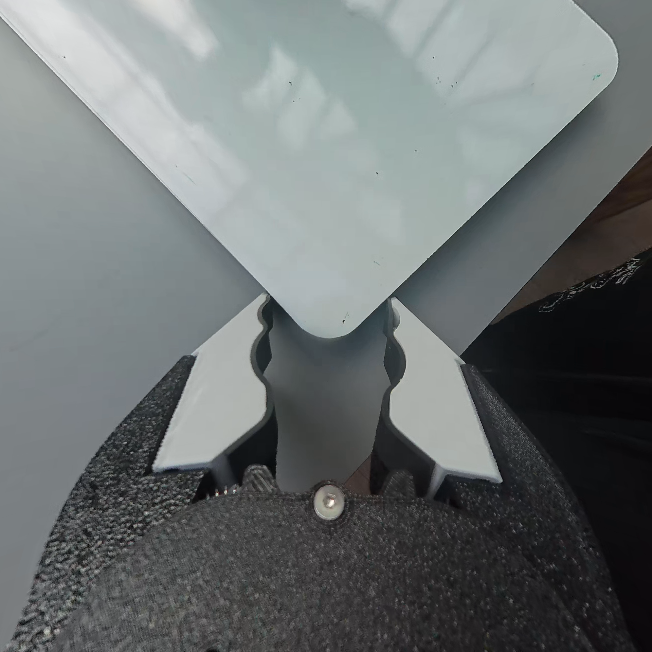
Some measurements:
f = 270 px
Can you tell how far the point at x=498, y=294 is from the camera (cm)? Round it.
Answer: ~15 cm
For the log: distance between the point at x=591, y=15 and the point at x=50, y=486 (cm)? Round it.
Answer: ~41 cm
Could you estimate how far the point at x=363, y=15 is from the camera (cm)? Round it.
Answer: ~15 cm
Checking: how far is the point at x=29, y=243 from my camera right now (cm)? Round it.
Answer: ~15 cm
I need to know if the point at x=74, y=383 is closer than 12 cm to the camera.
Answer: no
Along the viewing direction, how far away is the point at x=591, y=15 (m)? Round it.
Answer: ~0.16 m
